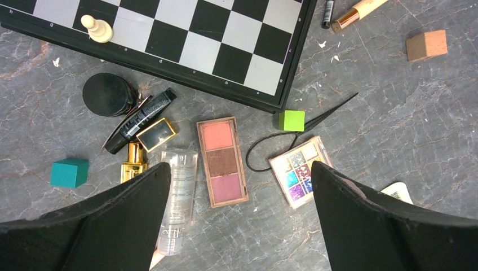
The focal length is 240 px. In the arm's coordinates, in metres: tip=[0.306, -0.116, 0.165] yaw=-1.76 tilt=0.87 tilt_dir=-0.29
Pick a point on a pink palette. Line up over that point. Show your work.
Pink palette: at (221, 160)
Going straight down, the gripper lands at: (226, 149)
Error right in the picture ≈ -0.006 m
Error up in the picture ≈ -0.012 m
Picture right, in the arm's axes = (cos(yaw), sin(yaw)) = (cos(-1.76), sin(-1.76)) = (-0.188, -0.982)
Picture up, in the arm's axes = (-sin(yaw), cos(yaw)) = (0.982, -0.188)
Move = error right · picture right + error up · picture up = -0.006 · (-0.188, -0.982) + (-0.012) · (0.982, -0.188) = (-0.011, 0.008) m
Goal = tip + move = (0.306, -0.116) + (-0.011, 0.008) = (0.295, -0.108) m
Length of the move = √((-0.011)² + 0.008²) = 0.014 m
Lined up before the move (within 0.02 m)? 0.014 < 0.02, so yes
